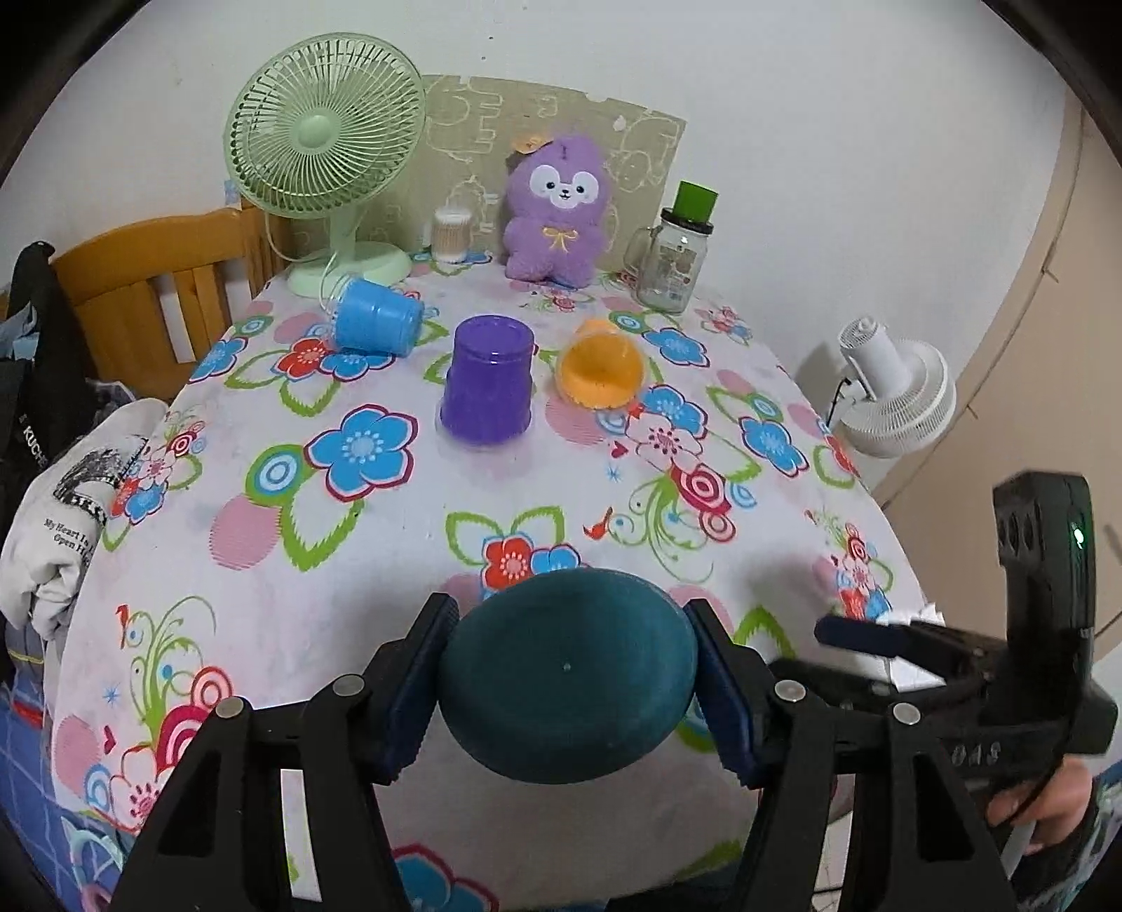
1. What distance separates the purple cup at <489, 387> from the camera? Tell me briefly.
Roughly 274 millimetres.
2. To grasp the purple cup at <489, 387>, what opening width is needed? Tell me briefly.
The purple cup at <489, 387>: about 59 millimetres.
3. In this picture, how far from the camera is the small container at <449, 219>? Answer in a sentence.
It's roughly 497 millimetres from the lens.
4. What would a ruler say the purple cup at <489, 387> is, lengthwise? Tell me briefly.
Around 92 millimetres long.
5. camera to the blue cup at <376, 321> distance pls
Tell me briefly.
Maybe 331 millimetres.
